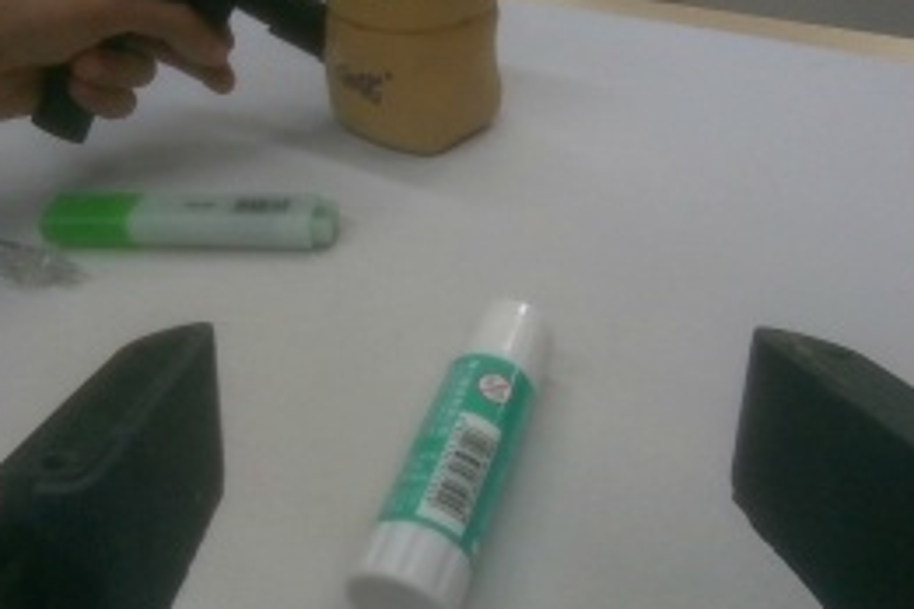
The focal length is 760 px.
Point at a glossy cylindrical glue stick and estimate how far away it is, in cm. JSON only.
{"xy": [411, 575], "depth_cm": 15.9}
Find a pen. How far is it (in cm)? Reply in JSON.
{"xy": [29, 264], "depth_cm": 30.0}
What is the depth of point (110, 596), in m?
0.065
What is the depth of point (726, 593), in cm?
17.7
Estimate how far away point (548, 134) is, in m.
0.360
